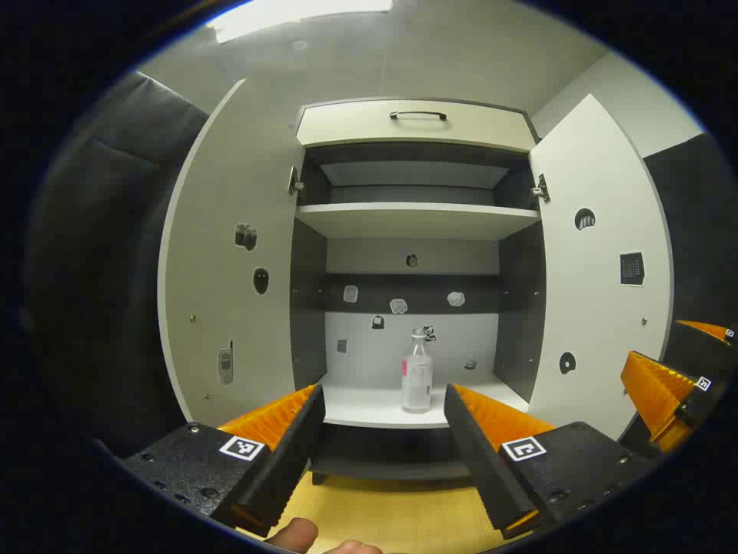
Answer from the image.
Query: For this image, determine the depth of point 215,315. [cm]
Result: approximately 22.6 centimeters
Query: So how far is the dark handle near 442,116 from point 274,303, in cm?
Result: approximately 51.1 centimeters
